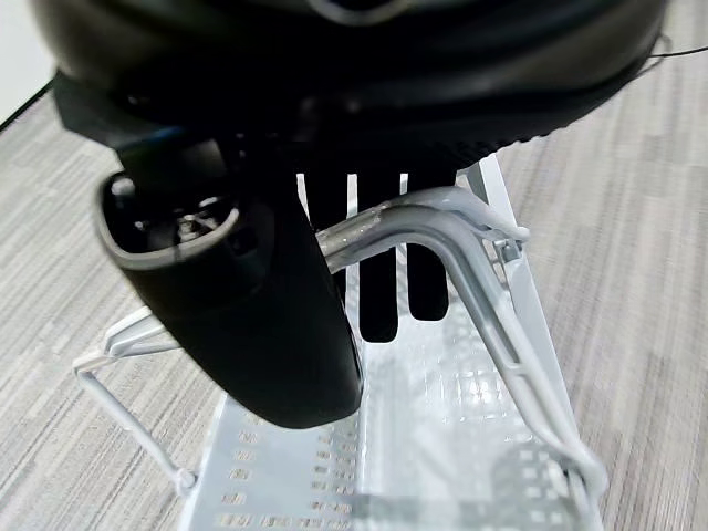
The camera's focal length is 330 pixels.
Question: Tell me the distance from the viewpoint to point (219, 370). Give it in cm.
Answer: About 6.7 cm.

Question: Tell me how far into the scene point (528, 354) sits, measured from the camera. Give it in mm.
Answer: About 94 mm.

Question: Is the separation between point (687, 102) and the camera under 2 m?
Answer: Yep.

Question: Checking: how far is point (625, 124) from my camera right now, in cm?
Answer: About 81.1 cm.

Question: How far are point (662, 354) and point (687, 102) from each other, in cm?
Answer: About 67.4 cm.

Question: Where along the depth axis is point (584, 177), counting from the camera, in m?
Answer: About 0.769 m.

